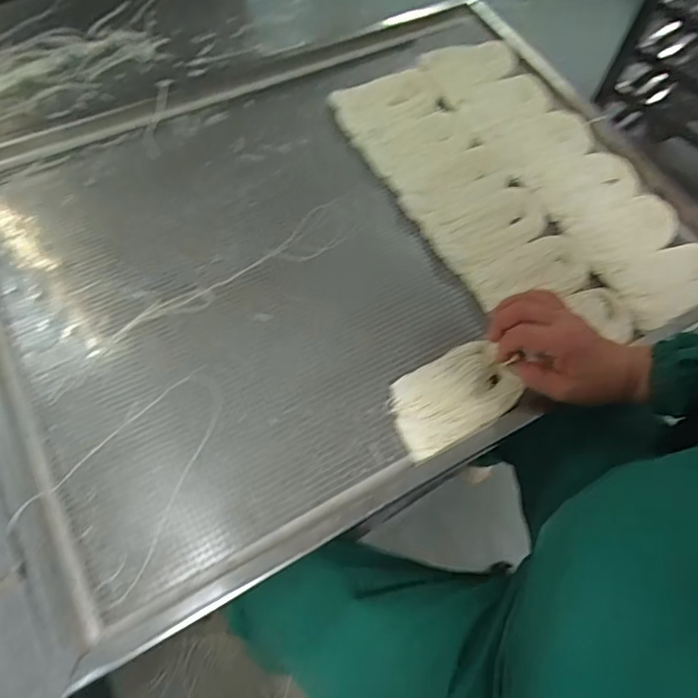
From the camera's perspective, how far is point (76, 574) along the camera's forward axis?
0.451 m

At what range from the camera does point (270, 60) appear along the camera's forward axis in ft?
2.621

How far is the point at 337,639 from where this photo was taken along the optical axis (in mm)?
495

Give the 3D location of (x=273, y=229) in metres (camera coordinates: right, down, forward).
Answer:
(-0.088, -0.140, 0.626)

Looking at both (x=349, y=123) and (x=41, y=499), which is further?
(x=349, y=123)

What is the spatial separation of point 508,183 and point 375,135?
18.2cm

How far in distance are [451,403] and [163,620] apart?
0.316m

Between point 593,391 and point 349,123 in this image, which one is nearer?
point 593,391

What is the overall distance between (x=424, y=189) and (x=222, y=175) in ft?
0.830

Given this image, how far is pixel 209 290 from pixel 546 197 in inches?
16.86

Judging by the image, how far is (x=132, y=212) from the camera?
2.105 feet

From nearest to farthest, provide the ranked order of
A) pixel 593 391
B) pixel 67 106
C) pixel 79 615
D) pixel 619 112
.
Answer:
pixel 79 615
pixel 593 391
pixel 67 106
pixel 619 112

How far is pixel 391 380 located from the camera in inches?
21.64

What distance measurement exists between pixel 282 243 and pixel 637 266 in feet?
1.361

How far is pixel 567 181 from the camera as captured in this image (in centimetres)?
68.4

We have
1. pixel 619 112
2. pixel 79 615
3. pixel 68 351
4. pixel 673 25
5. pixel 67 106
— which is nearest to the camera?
pixel 79 615

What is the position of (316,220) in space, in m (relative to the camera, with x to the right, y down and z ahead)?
(-0.039, -0.153, 0.636)

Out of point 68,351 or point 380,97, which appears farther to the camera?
point 380,97

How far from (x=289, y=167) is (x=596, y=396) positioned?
0.448 m

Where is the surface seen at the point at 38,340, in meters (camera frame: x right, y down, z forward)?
(-0.322, -0.009, 0.554)

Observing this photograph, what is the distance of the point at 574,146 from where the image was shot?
2.362 feet

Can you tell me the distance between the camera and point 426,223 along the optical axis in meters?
0.643

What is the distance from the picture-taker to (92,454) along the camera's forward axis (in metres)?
0.490
